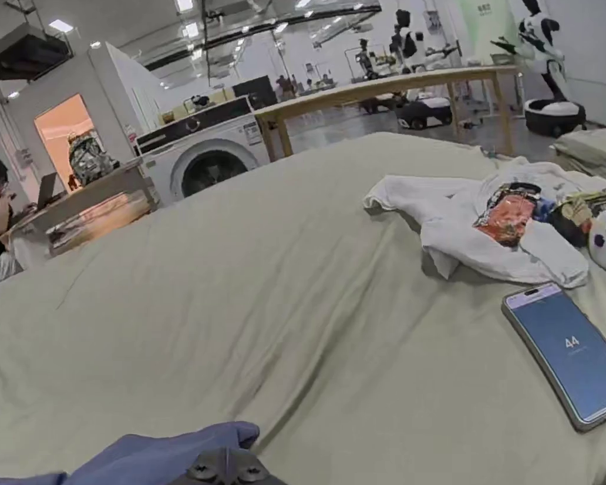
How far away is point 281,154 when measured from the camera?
1.752 metres

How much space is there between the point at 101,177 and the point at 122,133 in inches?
198.08

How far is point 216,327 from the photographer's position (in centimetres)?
37.9

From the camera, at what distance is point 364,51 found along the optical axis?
6128 mm

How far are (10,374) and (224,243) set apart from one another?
456 mm

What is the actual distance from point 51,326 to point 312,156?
0.912 metres

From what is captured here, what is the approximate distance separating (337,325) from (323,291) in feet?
0.211

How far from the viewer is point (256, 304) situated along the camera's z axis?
40.3 cm

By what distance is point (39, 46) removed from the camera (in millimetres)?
3748

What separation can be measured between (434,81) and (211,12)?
7689mm

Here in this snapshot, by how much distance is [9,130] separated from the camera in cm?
448.9

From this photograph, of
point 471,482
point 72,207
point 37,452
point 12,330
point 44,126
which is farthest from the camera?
point 44,126

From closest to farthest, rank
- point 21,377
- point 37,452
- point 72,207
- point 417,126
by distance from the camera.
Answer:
point 37,452 < point 21,377 < point 72,207 < point 417,126

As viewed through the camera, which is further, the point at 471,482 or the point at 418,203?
the point at 418,203

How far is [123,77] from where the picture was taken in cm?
551.3

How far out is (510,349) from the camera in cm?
25.2

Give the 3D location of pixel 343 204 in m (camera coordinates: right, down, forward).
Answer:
(0.076, -0.070, 0.618)

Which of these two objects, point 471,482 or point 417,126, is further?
point 417,126

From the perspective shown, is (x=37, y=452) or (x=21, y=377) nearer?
(x=37, y=452)

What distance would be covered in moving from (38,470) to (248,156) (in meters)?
1.586

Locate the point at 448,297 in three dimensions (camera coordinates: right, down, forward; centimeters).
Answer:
(15.3, 5.1, 33.0)

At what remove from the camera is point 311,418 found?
0.796 feet

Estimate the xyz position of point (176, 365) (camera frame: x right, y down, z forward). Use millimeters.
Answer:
(-139, 135, 333)
